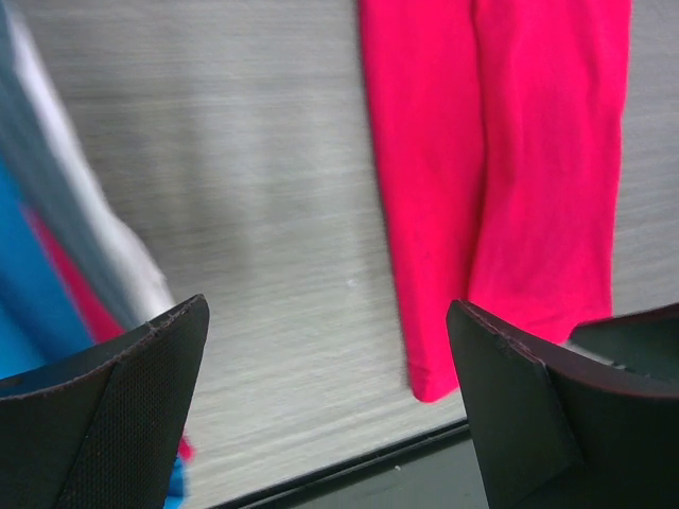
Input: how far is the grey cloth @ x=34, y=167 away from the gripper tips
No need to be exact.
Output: 11 cm in a straight line.
